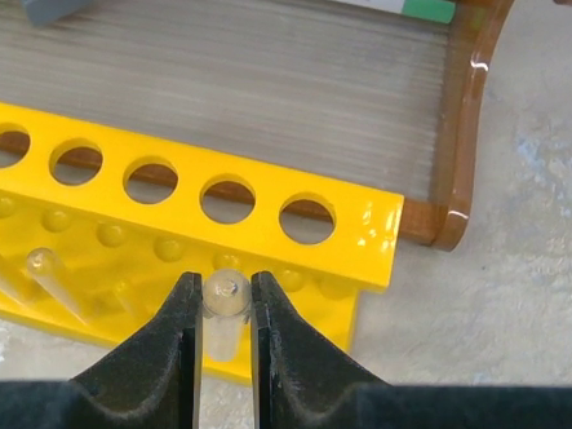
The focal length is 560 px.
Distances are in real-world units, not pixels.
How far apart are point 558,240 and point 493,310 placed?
58 mm

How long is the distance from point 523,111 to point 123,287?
26.1 cm

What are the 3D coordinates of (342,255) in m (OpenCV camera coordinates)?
(0.020, 0.015, 0.210)

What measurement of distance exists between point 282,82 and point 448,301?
0.533 ft

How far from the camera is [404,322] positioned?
29.6 cm

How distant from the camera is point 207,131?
0.33 meters

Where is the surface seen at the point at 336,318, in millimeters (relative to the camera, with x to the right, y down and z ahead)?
(24, 52, 279)

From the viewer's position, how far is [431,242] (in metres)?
0.29

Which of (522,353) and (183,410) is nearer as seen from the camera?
(183,410)

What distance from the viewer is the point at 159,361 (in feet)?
0.28

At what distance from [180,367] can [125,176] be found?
0.15m

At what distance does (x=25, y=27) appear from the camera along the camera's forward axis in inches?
13.79

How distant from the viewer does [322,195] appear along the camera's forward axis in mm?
220

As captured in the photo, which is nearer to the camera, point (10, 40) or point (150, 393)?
point (150, 393)

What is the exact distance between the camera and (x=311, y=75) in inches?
13.89

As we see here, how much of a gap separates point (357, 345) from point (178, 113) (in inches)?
6.67

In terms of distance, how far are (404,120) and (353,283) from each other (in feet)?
0.53

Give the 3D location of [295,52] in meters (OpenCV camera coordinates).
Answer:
(0.005, -0.103, 0.359)

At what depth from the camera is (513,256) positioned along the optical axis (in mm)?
317

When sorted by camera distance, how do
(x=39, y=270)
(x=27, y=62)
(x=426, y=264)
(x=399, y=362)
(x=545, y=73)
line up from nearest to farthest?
1. (x=39, y=270)
2. (x=399, y=362)
3. (x=426, y=264)
4. (x=27, y=62)
5. (x=545, y=73)

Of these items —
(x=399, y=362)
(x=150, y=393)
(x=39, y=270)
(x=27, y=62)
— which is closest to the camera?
(x=150, y=393)

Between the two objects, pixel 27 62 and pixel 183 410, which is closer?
pixel 183 410

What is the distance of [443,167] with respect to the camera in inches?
12.12
